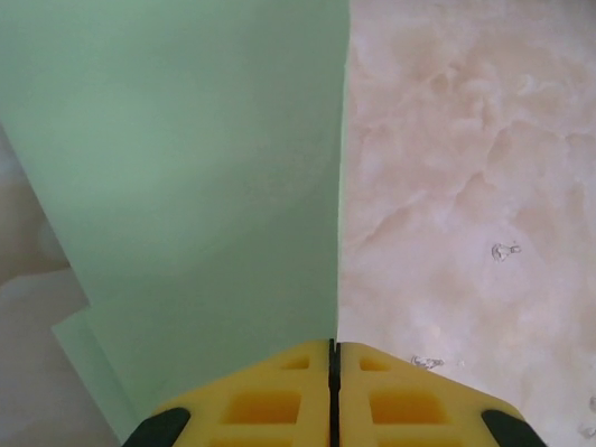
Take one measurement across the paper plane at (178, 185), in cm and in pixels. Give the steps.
Actual span ≈ 8.5 cm
Edge pixels: (33, 185), (340, 185)
Apparent span = 340 - 33 = 307 px
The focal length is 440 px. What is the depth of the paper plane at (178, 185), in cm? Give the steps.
Depth = focal length * actual span / apparent span = 440 * 8.5 / 307 = 12.2 cm
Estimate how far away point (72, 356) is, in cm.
10.7
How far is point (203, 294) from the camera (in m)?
0.119
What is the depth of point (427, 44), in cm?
17.0
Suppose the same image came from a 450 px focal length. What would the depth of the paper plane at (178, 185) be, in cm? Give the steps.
Depth = focal length * actual span / apparent span = 450 * 8.5 / 307 = 12.5 cm
